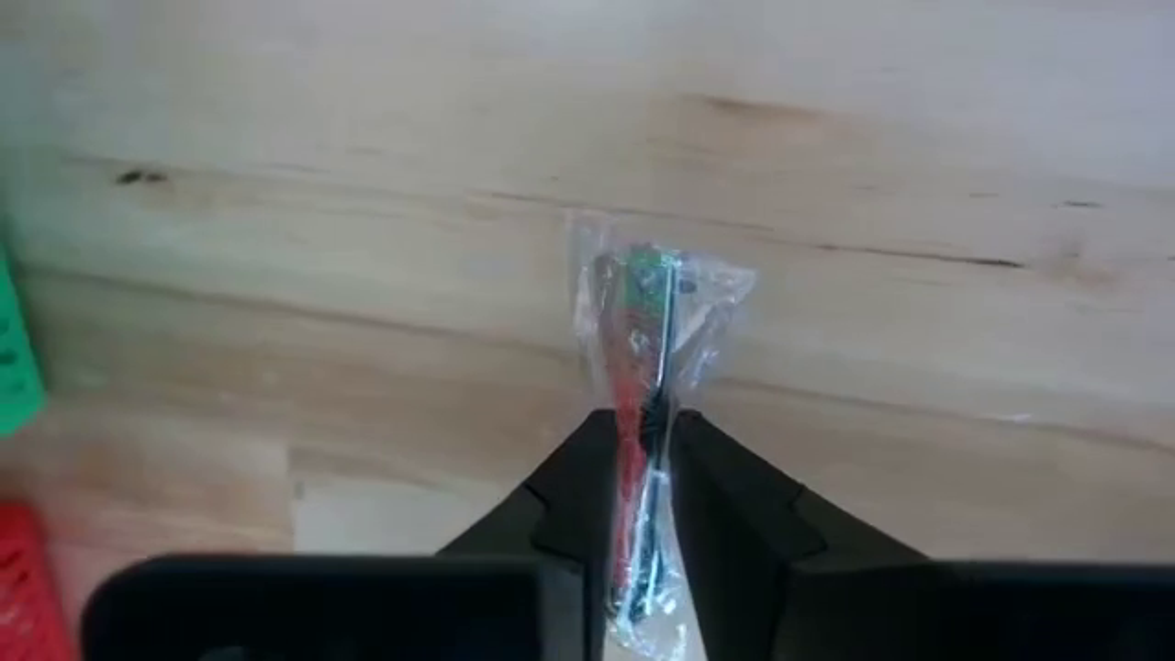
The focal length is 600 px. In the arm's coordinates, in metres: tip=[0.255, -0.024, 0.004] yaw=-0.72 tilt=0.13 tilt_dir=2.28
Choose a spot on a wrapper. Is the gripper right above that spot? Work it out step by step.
Wrapper: at (658, 294)
Spot straight below the gripper: (648, 403)
Gap right in the image ≈ 0.001 m
Gap up in the image ≈ 0.023 m
Image right, in the arm's axes = (cos(yaw), sin(yaw)) = (cos(-0.72), sin(-0.72)) = (0.752, -0.659)
Image up, in the arm's axes = (-sin(yaw), cos(yaw)) = (0.659, 0.752)
Move = gap right × image right + gap up × image up = 0.001 × (0.752, -0.659) + 0.023 × (0.659, 0.752) = (0.016, 0.017) m
Goal = tip + move = (0.255, -0.024) + (0.016, 0.017) = (0.271, -0.007) m
Length of the move = √(0.016² + 0.017²) = 0.023 m
Lined up (within 0.02 m)? 0.023 ≥ 0.02, so no
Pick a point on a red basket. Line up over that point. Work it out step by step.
Red basket: at (33, 634)
Spot straight below the gripper: (648, 403)
Gap right in the image ≈ -0.156 m
Gap up in the image ≈ -0.071 m
Image right, in the arm's axes = (cos(yaw), sin(yaw)) = (cos(-0.72), sin(-0.72)) = (0.752, -0.659)
Image up, in the arm's axes = (-sin(yaw), cos(yaw)) = (0.659, 0.752)
Move = gap right × image right + gap up × image up = -0.156 × (0.752, -0.659) + (-0.071) × (0.659, 0.752) = (-0.164, 0.049) m
Goal = tip + move = (0.255, -0.024) + (-0.164, 0.049) = (0.091, 0.025) m
Length of the move = √((-0.164)² + 0.049²) = 0.171 m
Lined up to begin with (within 0.02 m)? 0.171 ≥ 0.02, so no
